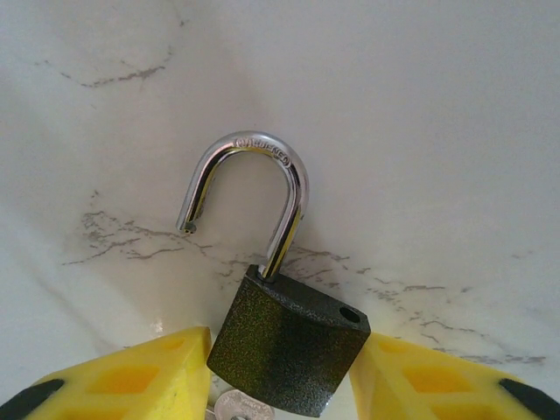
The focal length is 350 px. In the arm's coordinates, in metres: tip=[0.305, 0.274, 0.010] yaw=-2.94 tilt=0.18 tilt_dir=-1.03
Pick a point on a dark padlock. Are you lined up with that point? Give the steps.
Dark padlock: at (288, 346)
Spot straight below the gripper: (281, 345)
Error right in the image ≈ 0.003 m
Error up in the image ≈ 0.009 m
Image right, in the arm's axes = (cos(yaw), sin(yaw)) = (cos(-2.94), sin(-2.94)) = (-0.980, -0.200)
Image up, in the arm's axes = (-sin(yaw), cos(yaw)) = (0.200, -0.980)
Move = error right × image right + error up × image up = 0.003 × (-0.980, -0.200) + 0.009 × (0.200, -0.980) = (-0.001, -0.009) m
Target = tip + move = (0.305, 0.274) + (-0.001, -0.009) = (0.304, 0.265) m
Length of the move = √((-0.001)² + (-0.009)²) = 0.009 m
Lined up (within 0.02 m)? 0.009 < 0.02, so yes
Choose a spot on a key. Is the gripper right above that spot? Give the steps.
Key: at (235, 406)
Spot straight below the gripper: (281, 345)
Error right in the image ≈ -0.013 m
Error up in the image ≈ -0.021 m
Image right, in the arm's axes = (cos(yaw), sin(yaw)) = (cos(-2.94), sin(-2.94)) = (-0.980, -0.200)
Image up, in the arm's axes = (-sin(yaw), cos(yaw)) = (0.200, -0.980)
Move = error right × image right + error up × image up = -0.013 × (-0.980, -0.200) + (-0.021) × (0.200, -0.980) = (0.009, 0.023) m
Target = tip + move = (0.305, 0.274) + (0.009, 0.023) = (0.314, 0.297) m
Length of the move = √(0.009² + 0.023²) = 0.025 m
Lined up (within 0.02 m)? 0.025 ≥ 0.02, so no
